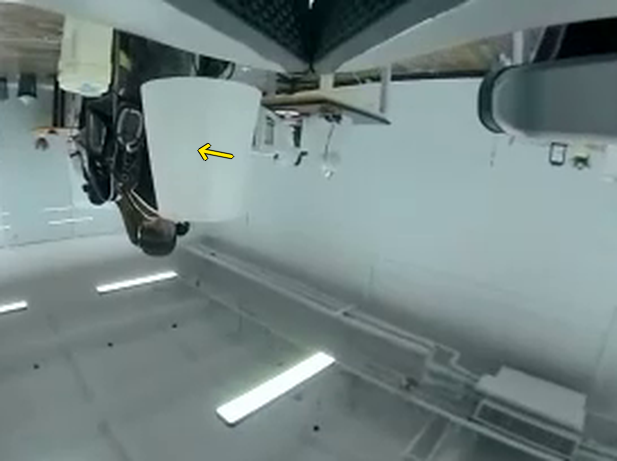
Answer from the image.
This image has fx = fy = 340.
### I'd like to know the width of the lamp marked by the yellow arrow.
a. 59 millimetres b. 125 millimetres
b

